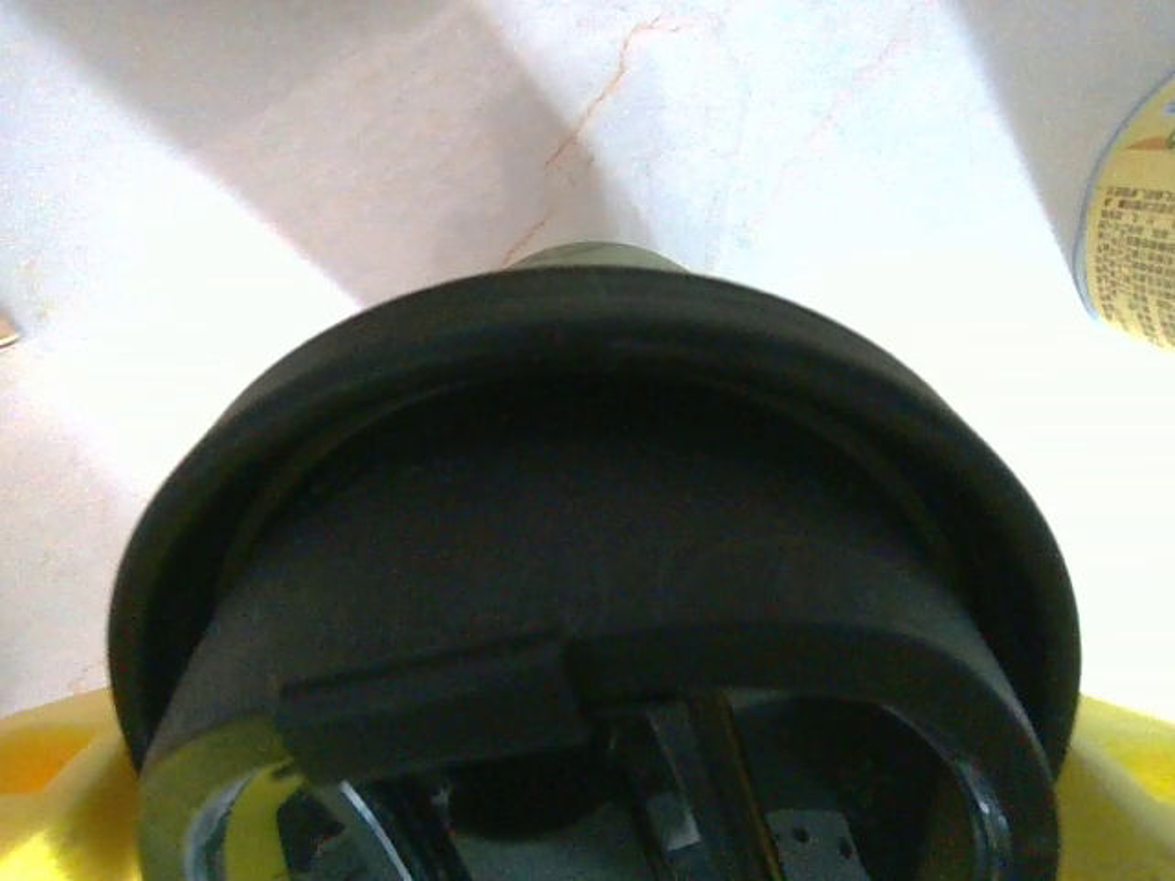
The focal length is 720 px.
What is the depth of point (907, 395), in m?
0.06
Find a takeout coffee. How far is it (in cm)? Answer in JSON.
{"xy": [588, 457], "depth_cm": 6.0}
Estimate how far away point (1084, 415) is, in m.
0.18
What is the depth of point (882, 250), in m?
0.16
